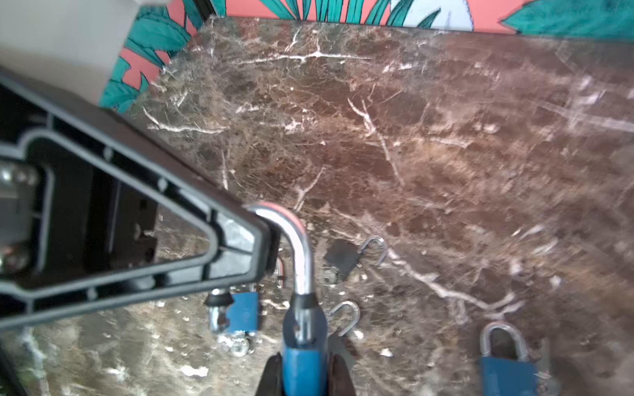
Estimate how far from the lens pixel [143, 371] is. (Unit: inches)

10.9

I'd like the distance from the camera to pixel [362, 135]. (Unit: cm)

37.9

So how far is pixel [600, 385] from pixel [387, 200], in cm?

22.1

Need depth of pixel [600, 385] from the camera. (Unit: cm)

20.6

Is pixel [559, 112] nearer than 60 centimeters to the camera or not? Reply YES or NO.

YES

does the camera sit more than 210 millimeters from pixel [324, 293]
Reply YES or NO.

YES

